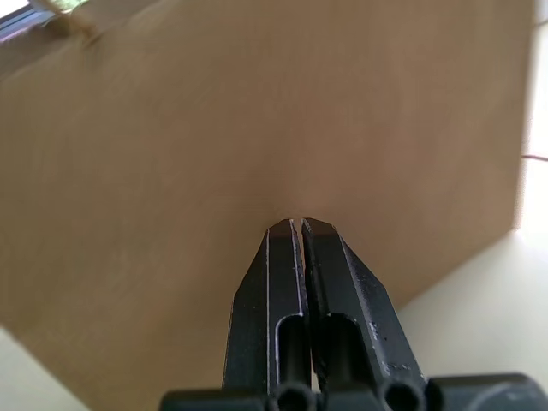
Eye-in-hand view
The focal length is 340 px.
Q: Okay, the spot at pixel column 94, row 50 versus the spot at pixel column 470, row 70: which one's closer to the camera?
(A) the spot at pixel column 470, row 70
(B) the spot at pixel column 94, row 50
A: B
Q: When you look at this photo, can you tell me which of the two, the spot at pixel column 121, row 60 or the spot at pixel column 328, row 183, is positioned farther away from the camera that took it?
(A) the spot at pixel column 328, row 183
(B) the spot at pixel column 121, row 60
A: A
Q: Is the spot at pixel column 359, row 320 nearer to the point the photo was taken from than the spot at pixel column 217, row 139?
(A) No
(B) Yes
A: B
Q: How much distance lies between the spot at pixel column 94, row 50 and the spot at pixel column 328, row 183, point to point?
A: 3 inches
